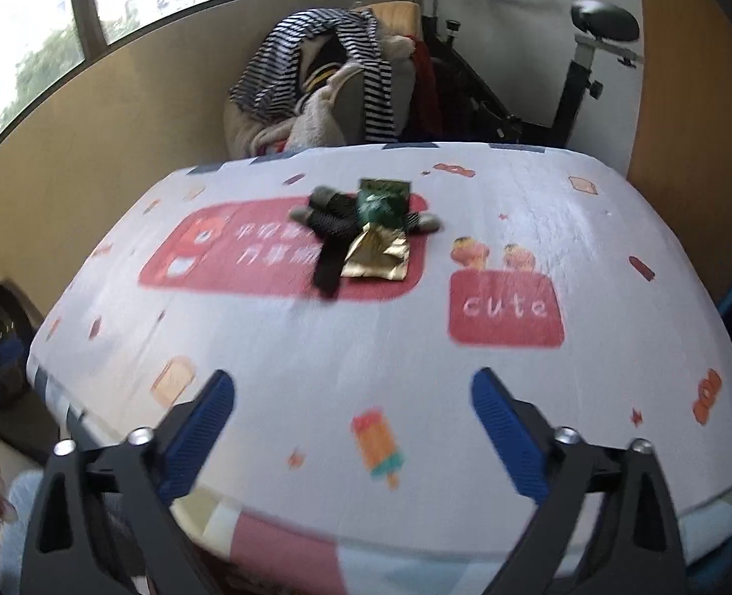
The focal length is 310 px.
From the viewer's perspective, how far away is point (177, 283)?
1.055 ft

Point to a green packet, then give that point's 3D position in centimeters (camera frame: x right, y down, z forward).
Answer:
(383, 201), at (1.7, -9.1, 28.6)

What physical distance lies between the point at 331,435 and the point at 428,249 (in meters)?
0.19

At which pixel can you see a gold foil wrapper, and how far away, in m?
(378, 255), 0.277 m

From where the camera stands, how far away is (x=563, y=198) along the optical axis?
1.038ft

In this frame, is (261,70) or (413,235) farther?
(261,70)

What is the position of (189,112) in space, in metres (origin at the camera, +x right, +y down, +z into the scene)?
(-0.644, -0.680, 0.845)

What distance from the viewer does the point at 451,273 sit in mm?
263

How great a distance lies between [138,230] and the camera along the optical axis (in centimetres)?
45.4

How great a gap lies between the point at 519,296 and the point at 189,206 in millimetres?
524

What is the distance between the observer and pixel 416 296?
253mm

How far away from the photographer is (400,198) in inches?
11.49

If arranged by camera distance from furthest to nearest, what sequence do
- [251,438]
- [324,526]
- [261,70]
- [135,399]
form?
[261,70], [135,399], [251,438], [324,526]

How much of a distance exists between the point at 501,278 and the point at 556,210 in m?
0.14

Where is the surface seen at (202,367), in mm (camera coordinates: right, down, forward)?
(-141, 62, 237)

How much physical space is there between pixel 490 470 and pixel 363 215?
238mm

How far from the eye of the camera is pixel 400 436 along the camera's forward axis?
17.9 cm

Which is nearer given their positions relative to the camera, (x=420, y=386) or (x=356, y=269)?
(x=420, y=386)

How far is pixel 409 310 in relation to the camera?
9.63 inches
